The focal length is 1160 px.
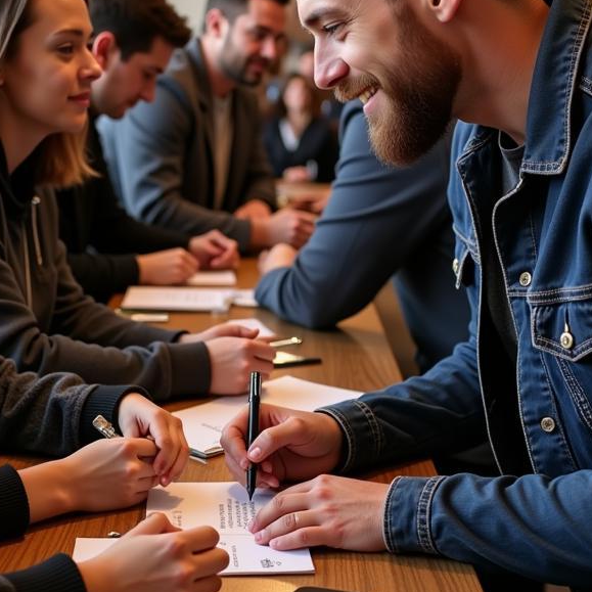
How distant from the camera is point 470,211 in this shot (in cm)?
146

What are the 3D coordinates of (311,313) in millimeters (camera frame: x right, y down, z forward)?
(30, 35, 2331)

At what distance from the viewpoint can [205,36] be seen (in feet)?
12.8

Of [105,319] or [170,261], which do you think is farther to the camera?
[170,261]

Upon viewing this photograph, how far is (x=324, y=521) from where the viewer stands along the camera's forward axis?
121 cm

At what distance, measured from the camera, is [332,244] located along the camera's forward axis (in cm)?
226

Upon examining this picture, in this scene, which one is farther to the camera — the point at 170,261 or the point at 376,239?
the point at 170,261

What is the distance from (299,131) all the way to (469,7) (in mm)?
5848

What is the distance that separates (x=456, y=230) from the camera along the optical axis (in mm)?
1603

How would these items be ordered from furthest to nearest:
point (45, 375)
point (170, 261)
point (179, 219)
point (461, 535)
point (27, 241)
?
point (179, 219)
point (170, 261)
point (27, 241)
point (45, 375)
point (461, 535)

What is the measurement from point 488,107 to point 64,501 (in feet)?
2.26

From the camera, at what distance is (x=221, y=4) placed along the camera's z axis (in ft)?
13.0

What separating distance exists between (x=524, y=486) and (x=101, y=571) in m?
0.44

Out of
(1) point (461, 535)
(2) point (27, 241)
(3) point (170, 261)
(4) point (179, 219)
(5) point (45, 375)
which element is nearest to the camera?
(1) point (461, 535)

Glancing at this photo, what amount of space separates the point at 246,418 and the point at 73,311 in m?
0.89

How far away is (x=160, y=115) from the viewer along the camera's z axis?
3.62 m

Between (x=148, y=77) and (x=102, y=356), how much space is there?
1608 millimetres

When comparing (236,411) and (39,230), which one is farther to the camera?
(39,230)

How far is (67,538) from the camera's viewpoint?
124cm

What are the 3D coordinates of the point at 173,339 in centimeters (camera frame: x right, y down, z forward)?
(-22, 8, 211)

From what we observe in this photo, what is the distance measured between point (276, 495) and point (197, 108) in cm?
256

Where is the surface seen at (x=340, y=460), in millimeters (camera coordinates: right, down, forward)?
(55, 203, 1432)

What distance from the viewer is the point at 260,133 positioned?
13.6 ft
